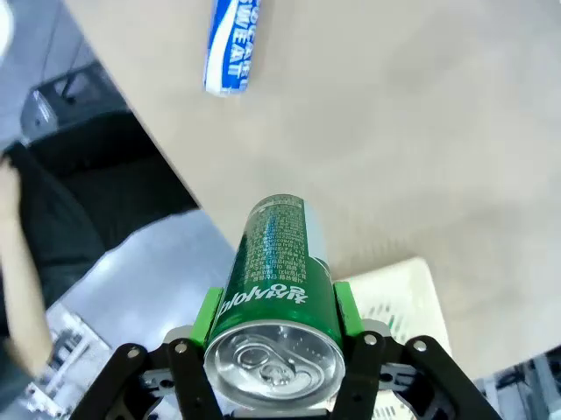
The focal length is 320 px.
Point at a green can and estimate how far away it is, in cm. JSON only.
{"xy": [277, 302], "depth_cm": 10.5}
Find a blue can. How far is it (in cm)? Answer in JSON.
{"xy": [234, 45], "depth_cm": 30.2}
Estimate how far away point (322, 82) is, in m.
0.342
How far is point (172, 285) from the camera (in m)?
1.840
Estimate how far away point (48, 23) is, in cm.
116.4
